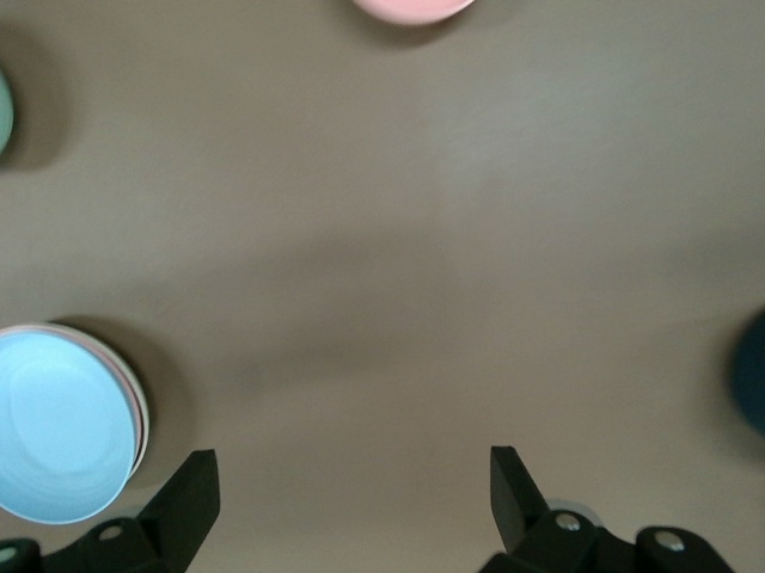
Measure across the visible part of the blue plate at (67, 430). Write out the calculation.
Physical size ≈ 19.0 cm
Edges: (68, 340), (68, 522)
Size in the image = 522 - 340 = 182 px
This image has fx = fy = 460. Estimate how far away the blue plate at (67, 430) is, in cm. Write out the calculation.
Depth = focal length × physical size / size in the image = 460 × 19.0 / 182 = 48.0 cm
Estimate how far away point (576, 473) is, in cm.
46.6
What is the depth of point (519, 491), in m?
0.119
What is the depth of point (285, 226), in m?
0.440
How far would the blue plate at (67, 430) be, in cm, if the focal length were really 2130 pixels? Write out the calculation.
Depth = focal length × physical size / size in the image = 2130 × 19.0 / 182 = 222.4 cm
